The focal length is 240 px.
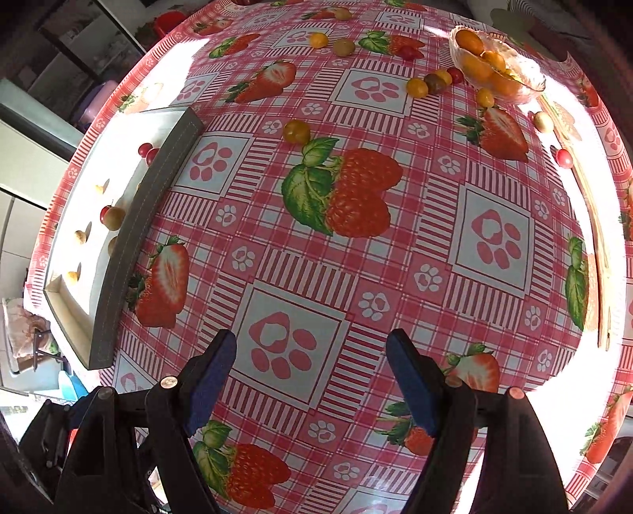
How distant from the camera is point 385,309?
0.485 ft

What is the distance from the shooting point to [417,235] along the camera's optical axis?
152 mm

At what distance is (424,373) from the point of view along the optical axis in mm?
74

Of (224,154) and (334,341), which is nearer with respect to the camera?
(334,341)

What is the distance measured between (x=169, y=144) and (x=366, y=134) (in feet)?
0.593

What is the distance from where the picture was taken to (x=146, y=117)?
0.682 ft

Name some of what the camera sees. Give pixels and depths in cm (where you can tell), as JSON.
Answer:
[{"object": "yellow tomato", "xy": [297, 131], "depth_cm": 16.9}, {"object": "wooden stick", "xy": [594, 222]}, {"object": "tray", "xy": [119, 273], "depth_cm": 17.7}]

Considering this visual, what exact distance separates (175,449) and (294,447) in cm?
12.9

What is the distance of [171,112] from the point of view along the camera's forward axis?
195mm

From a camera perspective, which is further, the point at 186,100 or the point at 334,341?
the point at 186,100

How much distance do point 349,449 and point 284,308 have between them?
4.39 inches

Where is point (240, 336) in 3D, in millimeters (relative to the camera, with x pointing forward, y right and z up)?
(163, -49, -47)

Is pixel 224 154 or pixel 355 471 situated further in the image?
pixel 224 154

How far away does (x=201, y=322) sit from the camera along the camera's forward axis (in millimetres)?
172

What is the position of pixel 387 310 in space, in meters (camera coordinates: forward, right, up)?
(0.147, 0.049, -0.026)

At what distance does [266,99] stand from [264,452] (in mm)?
321

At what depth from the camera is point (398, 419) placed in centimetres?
13.2

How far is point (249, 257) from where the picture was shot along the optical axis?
173mm
